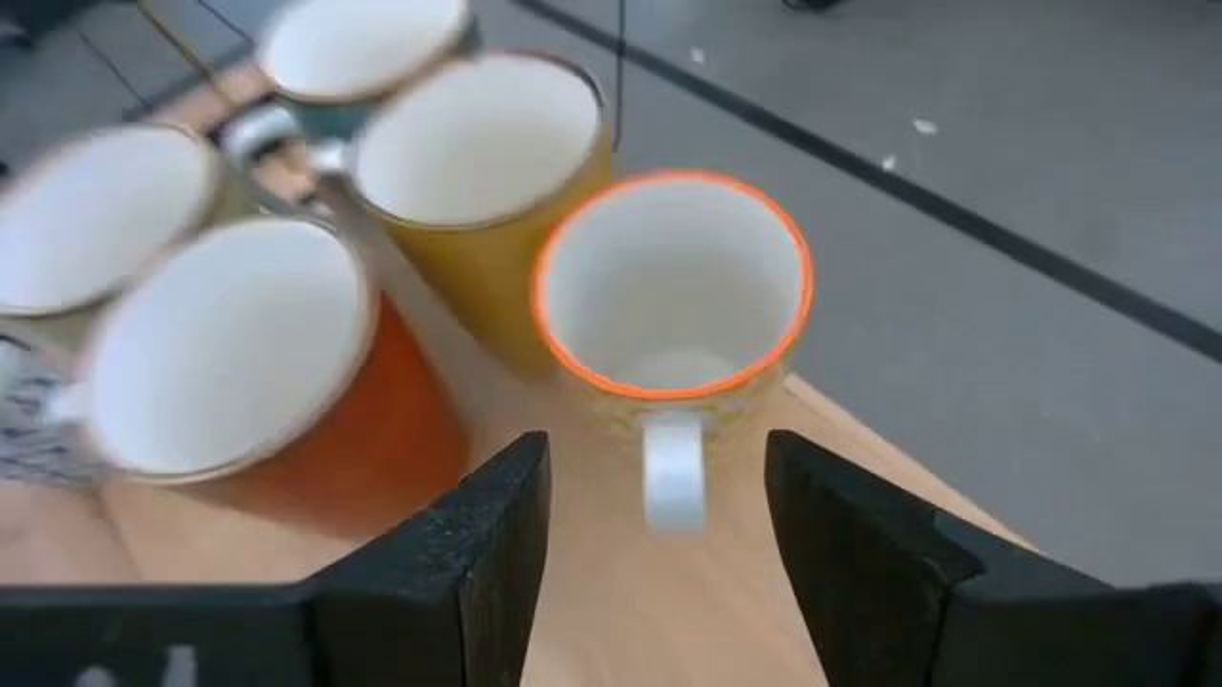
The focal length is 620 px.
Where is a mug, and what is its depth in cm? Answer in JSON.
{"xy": [676, 270], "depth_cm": 21.4}
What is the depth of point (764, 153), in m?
1.574
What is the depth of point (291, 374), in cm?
17.8
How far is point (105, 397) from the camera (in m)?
0.182
